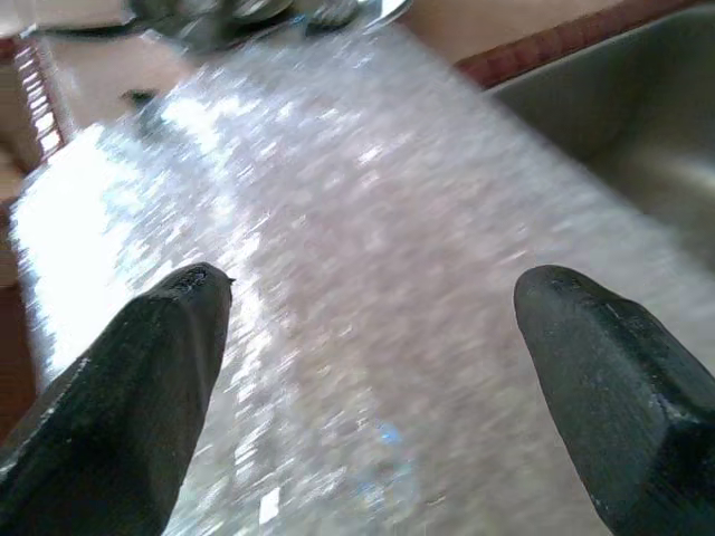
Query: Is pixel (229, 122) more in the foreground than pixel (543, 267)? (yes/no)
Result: no
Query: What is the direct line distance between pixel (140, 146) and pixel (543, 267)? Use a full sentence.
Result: Pixel (140, 146) and pixel (543, 267) sit about 17.6 cm from each other.
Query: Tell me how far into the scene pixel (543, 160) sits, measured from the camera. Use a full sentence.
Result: Measured from the camera, pixel (543, 160) is 16.6 cm away.
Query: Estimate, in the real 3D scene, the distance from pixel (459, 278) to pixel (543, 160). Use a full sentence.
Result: The real-world distance between pixel (459, 278) and pixel (543, 160) is approximately 6.5 cm.
